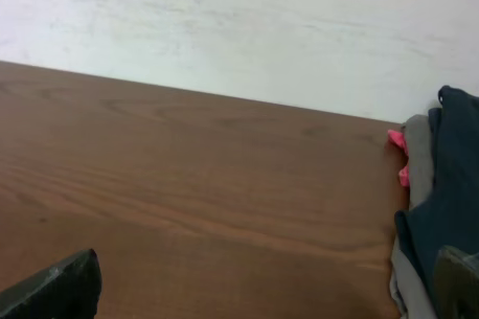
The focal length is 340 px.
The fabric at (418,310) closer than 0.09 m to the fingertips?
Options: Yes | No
No
